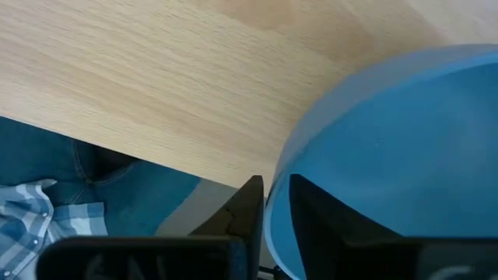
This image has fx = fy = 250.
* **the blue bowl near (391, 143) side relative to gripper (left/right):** Right.
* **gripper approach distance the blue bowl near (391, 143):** 3.7 centimetres.
